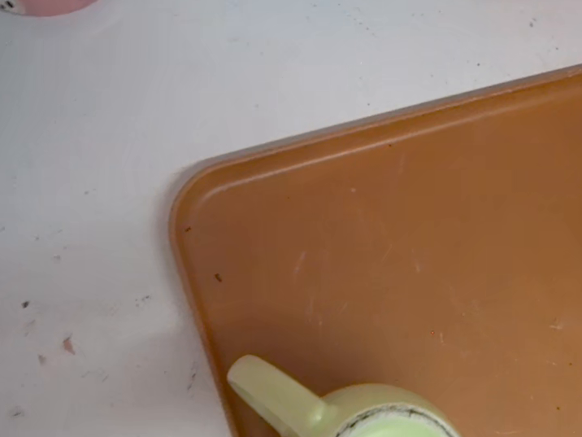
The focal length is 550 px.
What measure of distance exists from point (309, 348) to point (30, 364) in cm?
12.8

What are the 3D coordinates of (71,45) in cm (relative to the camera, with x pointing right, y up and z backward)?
(-11.0, 8.1, -33.9)

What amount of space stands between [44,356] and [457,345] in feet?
0.670

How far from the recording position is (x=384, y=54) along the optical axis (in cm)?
35.0

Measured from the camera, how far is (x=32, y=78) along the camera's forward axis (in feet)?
1.087

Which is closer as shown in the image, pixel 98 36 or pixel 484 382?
pixel 484 382

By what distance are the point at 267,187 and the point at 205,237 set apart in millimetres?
42

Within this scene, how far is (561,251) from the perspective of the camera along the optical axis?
0.307m

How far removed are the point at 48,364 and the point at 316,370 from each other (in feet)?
0.409

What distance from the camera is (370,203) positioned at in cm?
31.2

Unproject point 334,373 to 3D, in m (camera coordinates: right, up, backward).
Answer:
(0.023, -0.076, -0.279)

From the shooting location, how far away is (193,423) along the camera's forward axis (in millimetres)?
272

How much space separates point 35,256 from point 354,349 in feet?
0.527

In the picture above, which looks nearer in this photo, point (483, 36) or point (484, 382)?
point (484, 382)

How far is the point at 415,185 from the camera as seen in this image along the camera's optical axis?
1.042 feet

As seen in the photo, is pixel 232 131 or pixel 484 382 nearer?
pixel 484 382

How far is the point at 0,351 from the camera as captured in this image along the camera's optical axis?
0.926ft

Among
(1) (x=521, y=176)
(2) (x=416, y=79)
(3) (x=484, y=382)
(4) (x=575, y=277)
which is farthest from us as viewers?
(2) (x=416, y=79)

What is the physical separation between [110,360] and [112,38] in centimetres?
16.5

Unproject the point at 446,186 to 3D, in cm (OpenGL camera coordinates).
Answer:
(9.3, 1.8, -31.8)

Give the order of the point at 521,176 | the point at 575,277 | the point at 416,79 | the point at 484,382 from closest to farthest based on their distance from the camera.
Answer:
1. the point at 484,382
2. the point at 575,277
3. the point at 521,176
4. the point at 416,79

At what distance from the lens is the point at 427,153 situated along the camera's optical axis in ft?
1.067

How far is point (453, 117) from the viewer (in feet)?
1.090
